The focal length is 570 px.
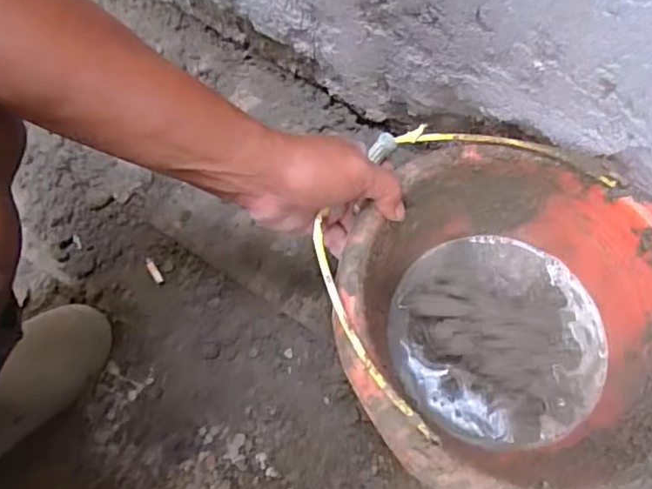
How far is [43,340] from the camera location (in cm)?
66.3

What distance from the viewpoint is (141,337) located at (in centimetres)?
68.8

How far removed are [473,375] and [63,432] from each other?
44.5cm

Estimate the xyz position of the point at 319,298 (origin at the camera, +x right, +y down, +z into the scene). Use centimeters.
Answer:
(-0.5, 5.9, 65.0)

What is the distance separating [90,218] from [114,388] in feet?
0.70

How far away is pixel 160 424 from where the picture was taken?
0.65 metres

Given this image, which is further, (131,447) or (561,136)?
(131,447)

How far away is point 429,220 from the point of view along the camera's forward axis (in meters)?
0.52

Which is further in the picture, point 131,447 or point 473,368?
point 131,447

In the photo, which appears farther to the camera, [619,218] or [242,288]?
[242,288]

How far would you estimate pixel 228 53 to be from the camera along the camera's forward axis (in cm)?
82.1

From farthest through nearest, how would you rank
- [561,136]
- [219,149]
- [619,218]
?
[561,136], [619,218], [219,149]

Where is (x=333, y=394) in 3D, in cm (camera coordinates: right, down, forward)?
(1.1, 15.8, 61.9)

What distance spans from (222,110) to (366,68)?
28.1 cm

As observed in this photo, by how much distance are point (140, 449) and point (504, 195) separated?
1.553 feet

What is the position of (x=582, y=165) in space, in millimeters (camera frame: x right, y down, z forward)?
(214, -65, 445)

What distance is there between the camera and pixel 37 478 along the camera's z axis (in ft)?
2.15

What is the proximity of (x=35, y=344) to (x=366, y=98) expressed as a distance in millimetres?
448

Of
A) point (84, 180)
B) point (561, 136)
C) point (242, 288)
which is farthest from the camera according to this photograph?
point (84, 180)

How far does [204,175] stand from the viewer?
0.40m

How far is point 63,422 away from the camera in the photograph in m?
0.68

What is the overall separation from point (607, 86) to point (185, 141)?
0.32m

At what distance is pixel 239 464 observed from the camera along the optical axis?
62.4 centimetres
